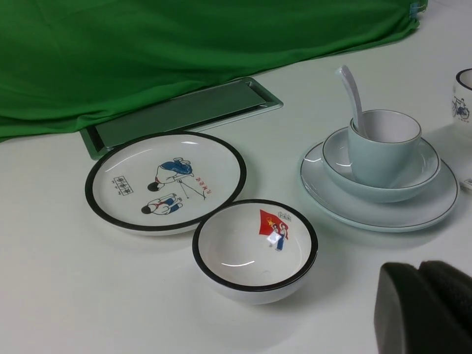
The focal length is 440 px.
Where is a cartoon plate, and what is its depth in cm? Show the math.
Location: (171, 177)
Endpoints: (85, 188), (245, 180)
Size in the image = √((245 - 85)² + (188 - 180)²) = 160 px
True size ≈ 19.0 cm
Distance from the camera = focal length × true size / size in the image = 440 × 19.0 / 160 = 52.2 cm
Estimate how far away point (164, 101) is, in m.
0.72
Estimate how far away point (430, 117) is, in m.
0.66
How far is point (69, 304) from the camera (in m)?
0.43
